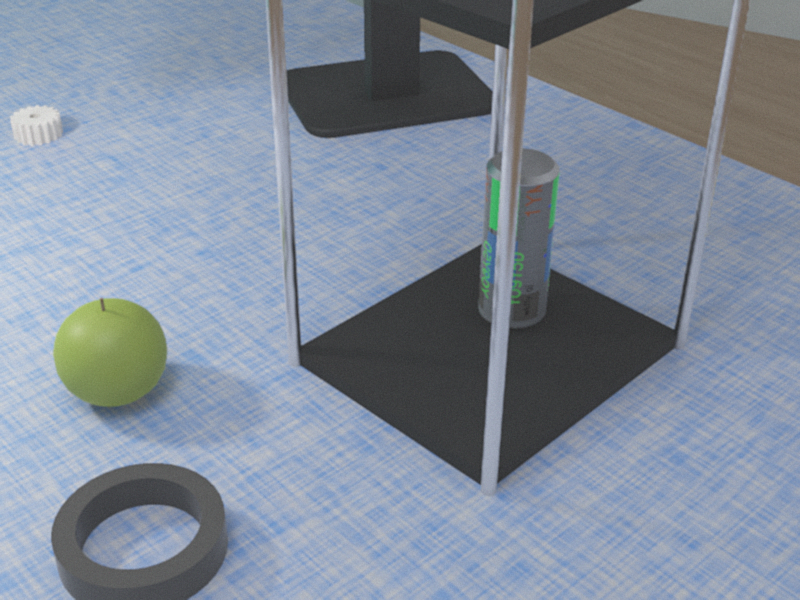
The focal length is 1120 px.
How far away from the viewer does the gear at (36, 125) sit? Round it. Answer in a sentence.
Its depth is about 114 centimeters.
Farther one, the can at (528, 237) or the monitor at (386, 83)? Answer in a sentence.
It's the monitor.
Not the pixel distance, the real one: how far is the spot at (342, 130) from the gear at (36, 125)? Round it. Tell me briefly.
Roughly 31 centimeters.
